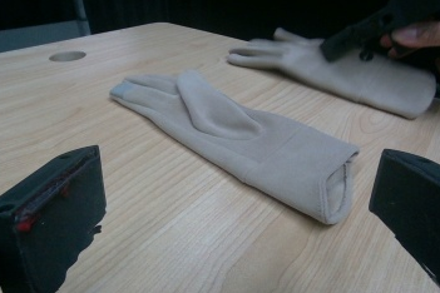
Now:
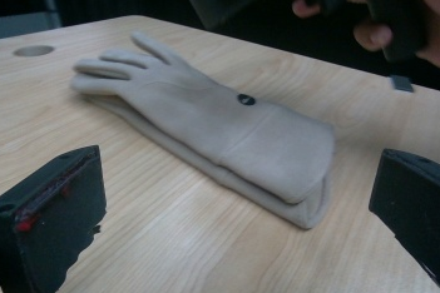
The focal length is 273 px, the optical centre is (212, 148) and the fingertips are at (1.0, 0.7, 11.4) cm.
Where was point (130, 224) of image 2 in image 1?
[155, 220]
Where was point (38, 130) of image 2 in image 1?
[71, 130]
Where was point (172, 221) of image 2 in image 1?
[195, 217]
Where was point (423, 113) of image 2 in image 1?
out of view
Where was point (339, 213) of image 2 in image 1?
[361, 218]
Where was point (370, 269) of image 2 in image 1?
[393, 275]
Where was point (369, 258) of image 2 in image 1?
[392, 263]
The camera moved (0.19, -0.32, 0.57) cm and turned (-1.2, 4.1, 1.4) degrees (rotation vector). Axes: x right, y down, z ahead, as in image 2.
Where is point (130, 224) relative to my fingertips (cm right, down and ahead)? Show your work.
In image 1: (155, 220)
Lens distortion: small
With the camera's turn undone = (155, 220) rotated by (1.2, -4.1, -1.4) degrees = (136, 217)
Shift in y = 217 - 224 = -7 px, too small to triangulate
Estimated depth ≈ 15.3 cm
Right of the camera = (x - centre x) * depth / focal length = (130 - 212) * 15.3 / 273 = -4.6 cm
Down from the camera = (y - centre y) * depth / focal length = (224 - 148) * 15.3 / 273 = 4.3 cm
Offset = (right, down, depth) - fingertips = (-4.6, 4.3, 15.3) - (1.0, 0.7, 11.4) = (-5.6, 3.6, 3.9) cm
Between the fingers? no
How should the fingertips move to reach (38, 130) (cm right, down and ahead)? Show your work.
In image 1: (71, 130)
Lens distortion: small
With the camera's turn undone = (71, 130) rotated by (1.2, -4.1, -1.4) degrees = (45, 127)
Shift in x = 45 - 38 = 7 px, too small to triangulate
Estimated depth ≈ 22.2 cm
Right of the camera ≈ -14.3 cm
Down from the camera ≈ -1.4 cm
Offset = (right, down, depth) - fingertips = (-14.3, -1.4, 22.2) - (1.0, 0.7, 11.4) = (-15.3, -2.1, 10.8) cm
Between the fingers? no
